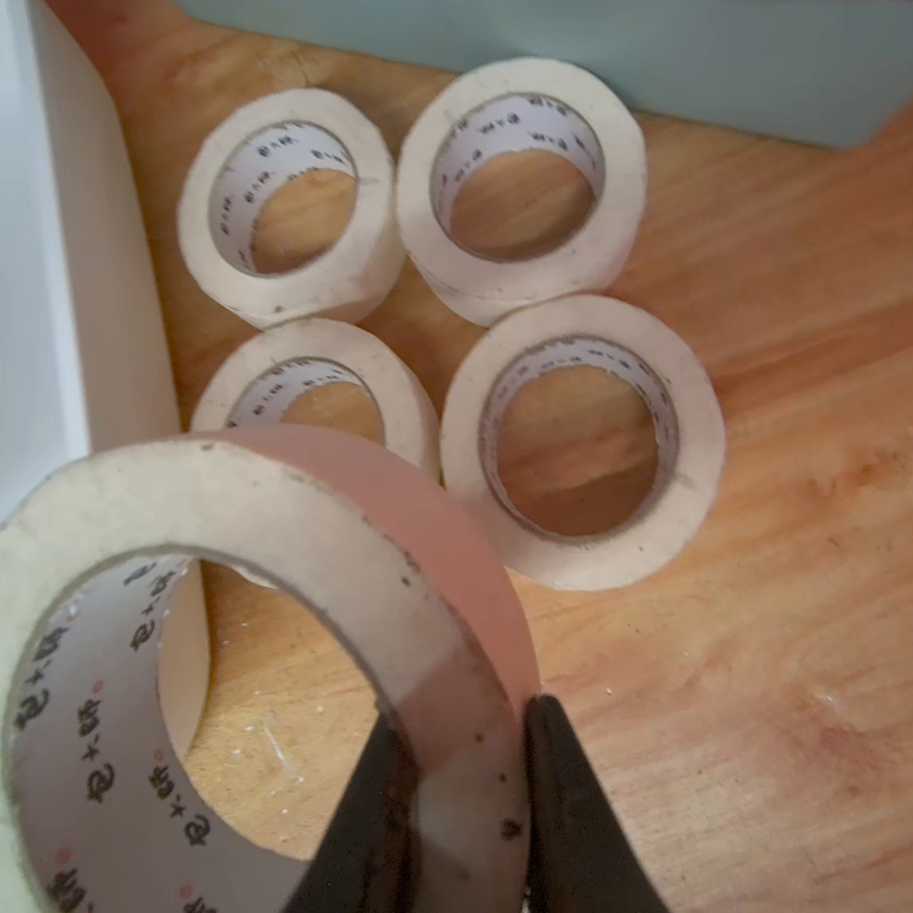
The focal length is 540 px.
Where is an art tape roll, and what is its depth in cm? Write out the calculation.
Position in the image: (521, 104)
Opposite edges: (398, 222), (643, 146)
Span in the image = sqrt((643 - 398)^2 + (222 - 146)^2) = 257 px
Physical span ≈ 11.6 cm
Distance = focal length * physical span / span in the image = 540 * 11.6 / 257 = 24.4 cm
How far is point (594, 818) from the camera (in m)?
0.07
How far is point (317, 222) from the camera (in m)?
0.31
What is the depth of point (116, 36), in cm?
35.9
